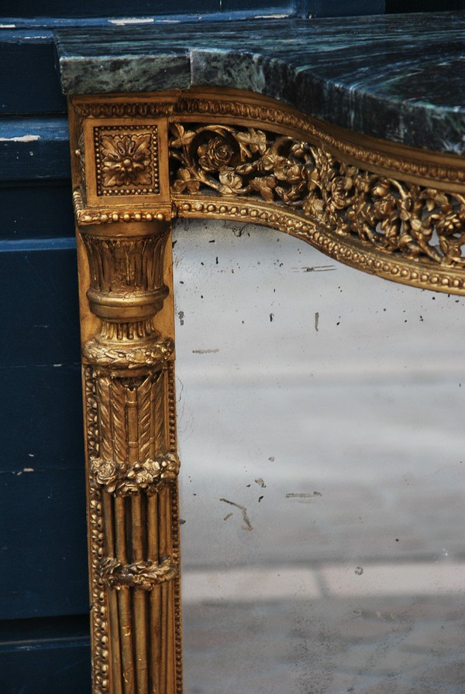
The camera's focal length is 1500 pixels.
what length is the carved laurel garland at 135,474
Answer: 0.10 m
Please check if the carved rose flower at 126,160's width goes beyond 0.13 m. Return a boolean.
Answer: false
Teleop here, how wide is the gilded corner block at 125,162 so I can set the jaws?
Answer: 0.09 m
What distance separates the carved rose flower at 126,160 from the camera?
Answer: 1.58 m
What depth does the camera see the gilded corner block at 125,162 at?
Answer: 1.58 m
